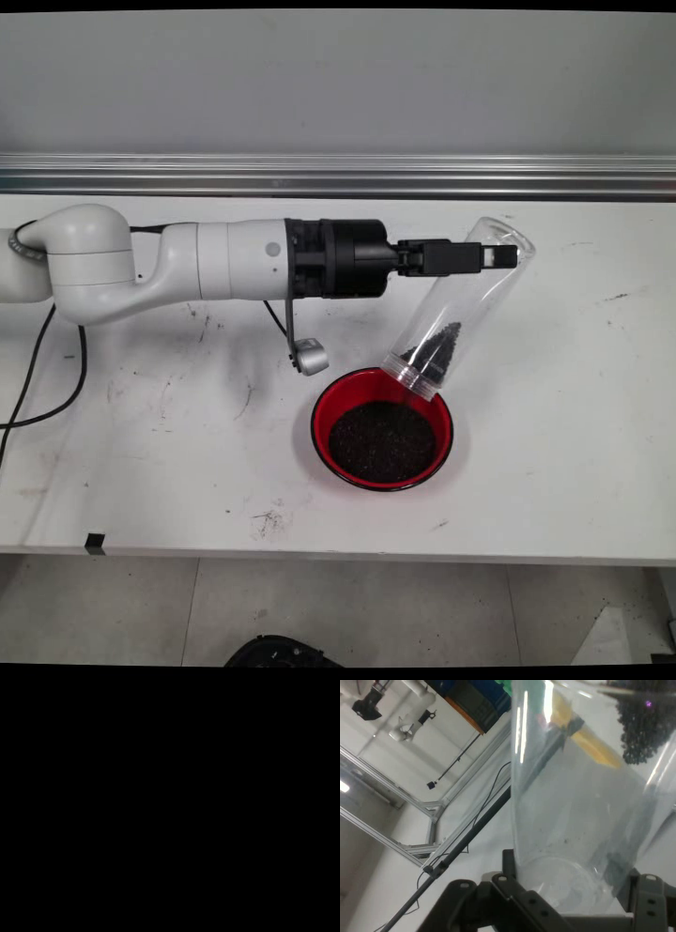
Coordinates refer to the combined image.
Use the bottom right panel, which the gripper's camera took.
Q1. How far away does the spot at pixel column 503, row 747 sit from the point where this was shot?
a) 4.89 metres b) 2.53 metres
A1. b)

Q2. How long would a straight line from the spot at pixel column 361, row 785 to the spot at pixel column 500, row 734 be?
a) 3.26 metres b) 1.55 metres
A2. b)

Q3. The spot at pixel column 361, row 785 closer than 1.7 metres to the lens?
a) Yes b) No
A3. b)

Q4. i need the depth for the spot at pixel column 433, row 806
a) 1.43 metres b) 2.54 metres
A4. b)

Q5. How much more remote from the camera is the spot at pixel column 503, row 729 than the spot at pixel column 488, row 785?
a) 0.60 metres b) 0.86 metres c) 0.41 metres
A5. a)

Q6. camera distance: the spot at pixel column 500, row 734 less than the spot at pixel column 452, row 816?
a) Yes b) No
A6. b)

